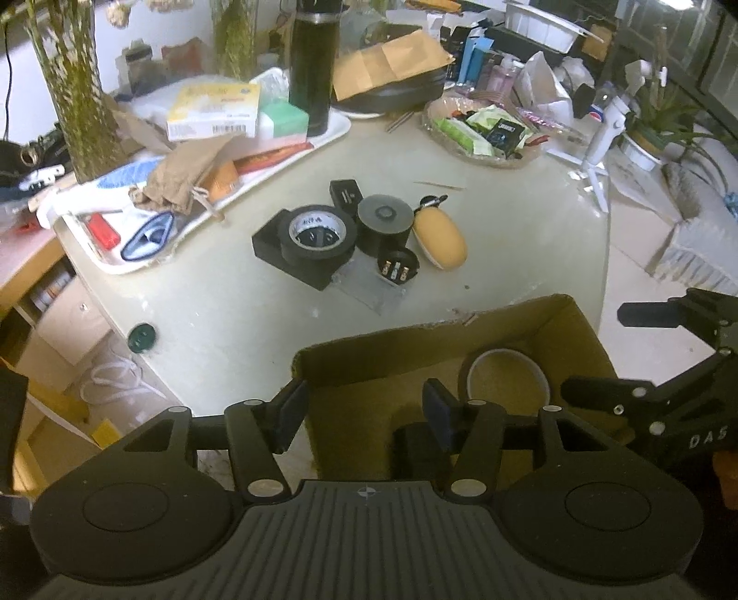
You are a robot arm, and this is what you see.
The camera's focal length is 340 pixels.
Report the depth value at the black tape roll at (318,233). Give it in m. About 0.307 m from the camera.
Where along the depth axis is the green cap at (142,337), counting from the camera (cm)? 26.2 cm from the camera.
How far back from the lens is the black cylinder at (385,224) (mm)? It's roughly 327 mm from the lens.
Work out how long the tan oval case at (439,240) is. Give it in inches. About 2.7 in.
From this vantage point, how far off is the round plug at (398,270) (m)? I'd estimate 0.322 m.
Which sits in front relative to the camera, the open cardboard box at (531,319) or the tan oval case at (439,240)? The open cardboard box is nearer.
